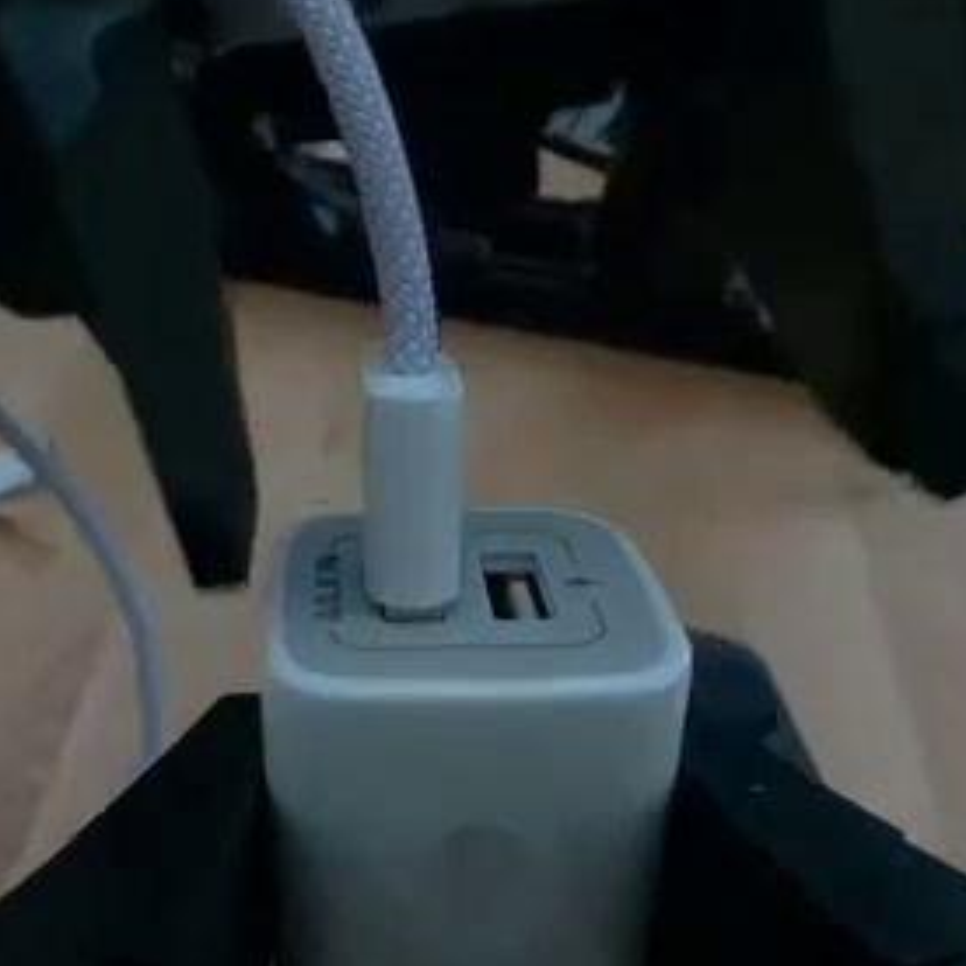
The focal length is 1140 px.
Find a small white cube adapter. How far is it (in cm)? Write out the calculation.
Location: (456, 806)
Endpoints: (271, 792), (666, 792)
Size in pixels = 666 - 271 = 395 px
Physical size ≈ 2.8 cm
Depth = focal length × physical size / size in pixels = 1140 × 2.8 / 395 = 8.1 cm
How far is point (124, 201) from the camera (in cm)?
9.1
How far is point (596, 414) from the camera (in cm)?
39.3
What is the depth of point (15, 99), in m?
0.098
